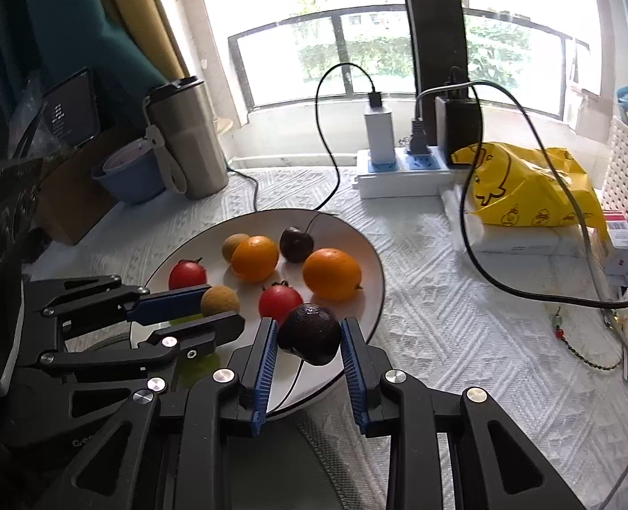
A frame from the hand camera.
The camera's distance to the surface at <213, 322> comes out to 13.1 centimeters.
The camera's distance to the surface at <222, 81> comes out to 151.5 centimeters.
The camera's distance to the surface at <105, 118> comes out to 37.8 centimeters.
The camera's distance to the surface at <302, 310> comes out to 11.5 centimeters.
